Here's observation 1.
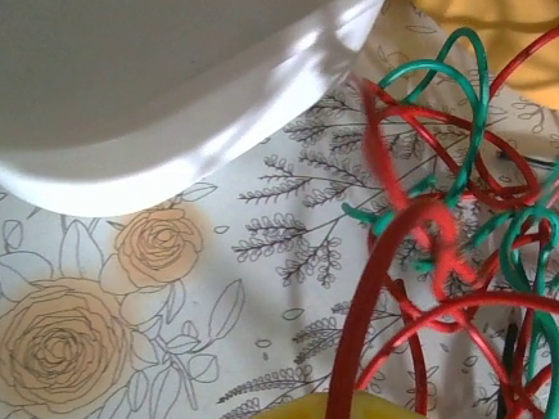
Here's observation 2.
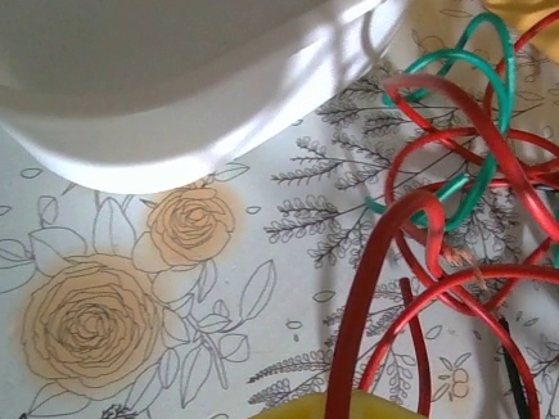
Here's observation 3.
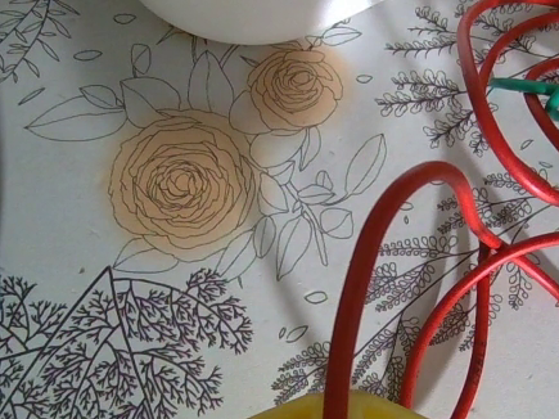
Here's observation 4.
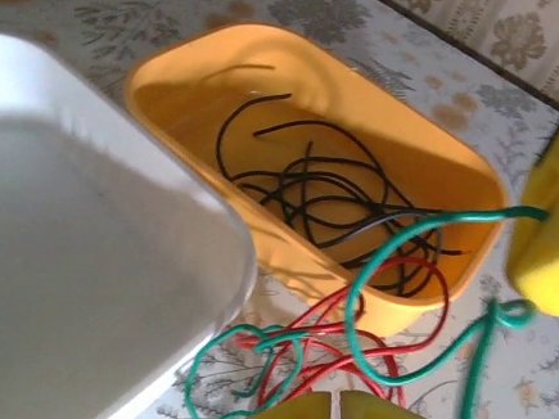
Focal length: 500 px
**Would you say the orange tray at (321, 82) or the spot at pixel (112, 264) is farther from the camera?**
Probably the orange tray at (321, 82).

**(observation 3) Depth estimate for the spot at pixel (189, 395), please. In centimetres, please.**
Its depth is about 11.8 centimetres.

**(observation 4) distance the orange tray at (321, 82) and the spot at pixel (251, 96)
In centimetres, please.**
Close to 6.3 centimetres.

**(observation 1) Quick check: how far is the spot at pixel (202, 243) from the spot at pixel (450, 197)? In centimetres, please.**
Straight line: 8.9 centimetres.

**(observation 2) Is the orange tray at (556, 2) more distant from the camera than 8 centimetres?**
Yes.

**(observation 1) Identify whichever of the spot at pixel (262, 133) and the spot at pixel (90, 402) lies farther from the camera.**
The spot at pixel (262, 133), I'd say.

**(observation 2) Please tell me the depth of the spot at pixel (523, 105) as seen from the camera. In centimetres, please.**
I'd estimate 19.2 centimetres.

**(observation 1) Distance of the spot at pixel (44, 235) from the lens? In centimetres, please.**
Roughly 16.4 centimetres.

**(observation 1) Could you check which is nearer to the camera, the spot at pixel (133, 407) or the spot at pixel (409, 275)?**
Pretty sure it's the spot at pixel (133, 407).

